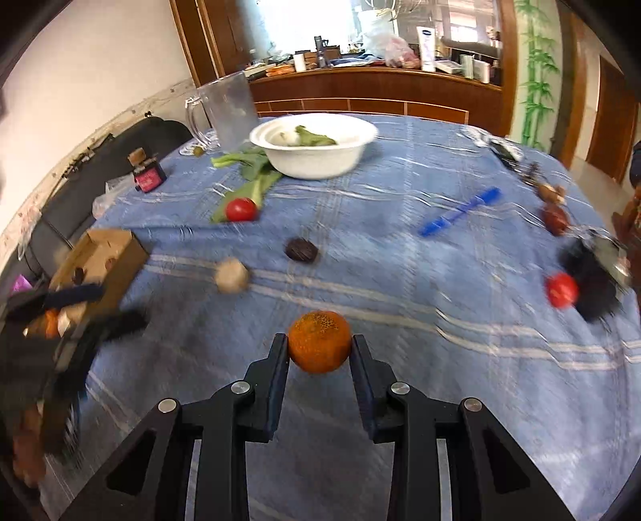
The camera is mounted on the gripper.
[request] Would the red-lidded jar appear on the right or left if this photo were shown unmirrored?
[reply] Left.
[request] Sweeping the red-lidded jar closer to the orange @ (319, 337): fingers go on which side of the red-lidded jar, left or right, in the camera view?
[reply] Left.
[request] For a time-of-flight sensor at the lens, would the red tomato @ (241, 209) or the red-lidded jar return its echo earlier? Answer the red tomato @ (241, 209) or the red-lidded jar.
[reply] The red tomato.
